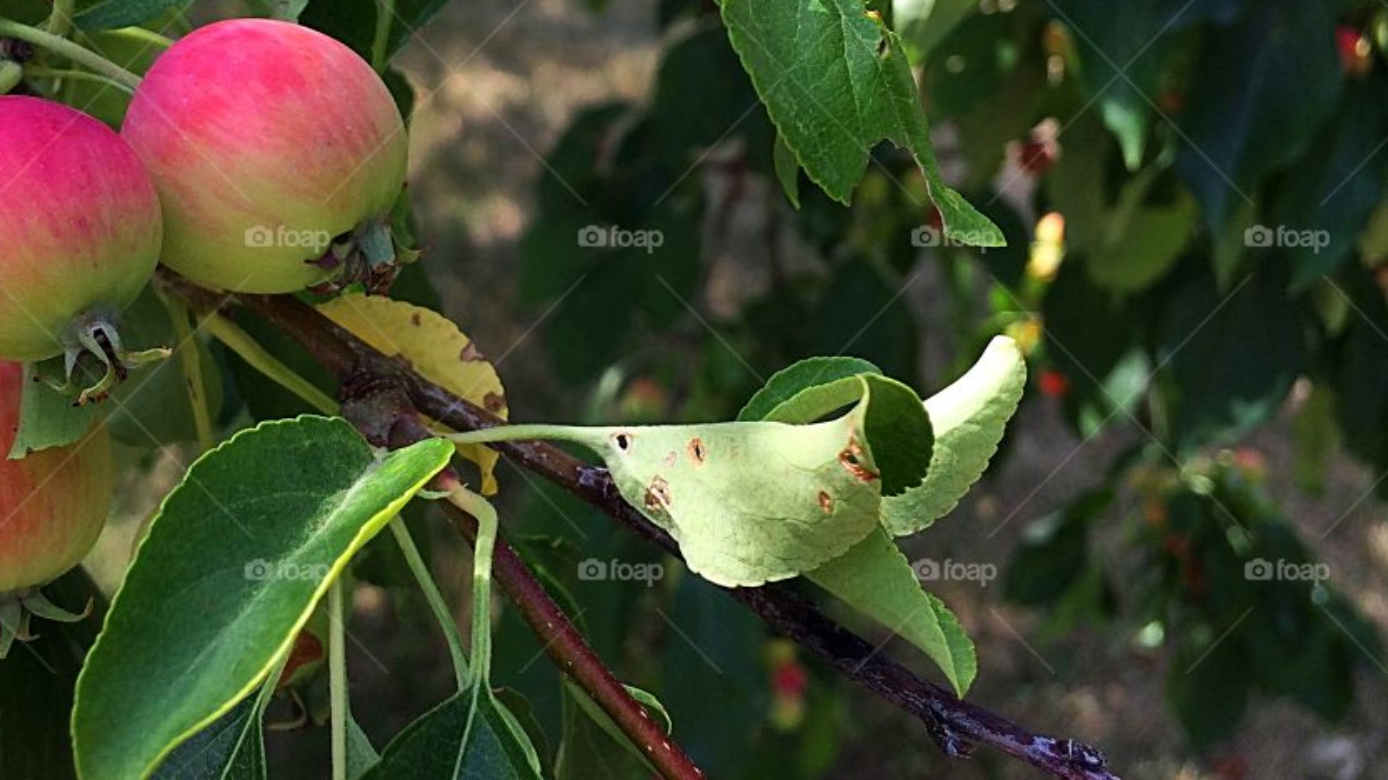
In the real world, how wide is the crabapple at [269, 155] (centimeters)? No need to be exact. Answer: 3
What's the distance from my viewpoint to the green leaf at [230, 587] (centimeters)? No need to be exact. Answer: 31
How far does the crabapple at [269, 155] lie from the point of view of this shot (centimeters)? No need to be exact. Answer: 35
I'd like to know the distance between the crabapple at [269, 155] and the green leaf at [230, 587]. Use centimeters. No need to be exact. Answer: 6
